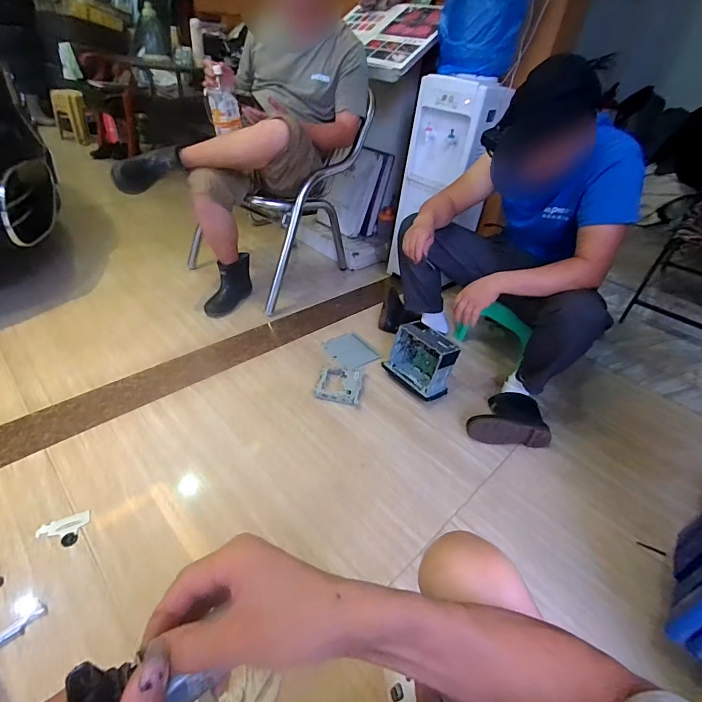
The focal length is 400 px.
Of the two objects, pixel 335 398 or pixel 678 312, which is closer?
pixel 335 398

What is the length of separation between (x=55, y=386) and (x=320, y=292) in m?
0.95

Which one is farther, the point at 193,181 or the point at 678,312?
the point at 678,312

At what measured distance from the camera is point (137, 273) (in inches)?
65.52

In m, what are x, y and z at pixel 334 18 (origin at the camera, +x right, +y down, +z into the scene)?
(-0.077, -1.519, 1.810)

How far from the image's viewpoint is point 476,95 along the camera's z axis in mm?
1282

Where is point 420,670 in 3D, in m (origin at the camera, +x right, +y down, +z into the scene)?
(0.047, 0.216, 0.268)

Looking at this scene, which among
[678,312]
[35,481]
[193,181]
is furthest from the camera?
[678,312]

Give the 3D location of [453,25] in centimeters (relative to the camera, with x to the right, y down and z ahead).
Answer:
(32.3, -102.3, 124.6)

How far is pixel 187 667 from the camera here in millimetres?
234

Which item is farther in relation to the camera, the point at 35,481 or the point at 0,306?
the point at 0,306

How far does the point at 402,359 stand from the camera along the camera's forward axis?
1.27 meters

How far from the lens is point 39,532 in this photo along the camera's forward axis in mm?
823

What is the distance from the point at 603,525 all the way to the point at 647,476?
21.5cm

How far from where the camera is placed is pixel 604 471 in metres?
1.07

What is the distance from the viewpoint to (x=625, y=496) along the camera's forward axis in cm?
101.3

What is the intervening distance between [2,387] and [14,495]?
1.304 ft

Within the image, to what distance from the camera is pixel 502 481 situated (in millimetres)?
1047

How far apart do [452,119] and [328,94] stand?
0.43 m

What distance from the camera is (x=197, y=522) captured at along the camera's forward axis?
0.87 m

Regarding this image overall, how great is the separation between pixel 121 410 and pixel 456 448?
0.94 metres

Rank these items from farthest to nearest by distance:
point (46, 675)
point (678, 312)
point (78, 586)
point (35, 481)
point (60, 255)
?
1. point (60, 255)
2. point (678, 312)
3. point (35, 481)
4. point (78, 586)
5. point (46, 675)

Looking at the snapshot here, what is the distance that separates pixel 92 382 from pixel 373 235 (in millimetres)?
1323
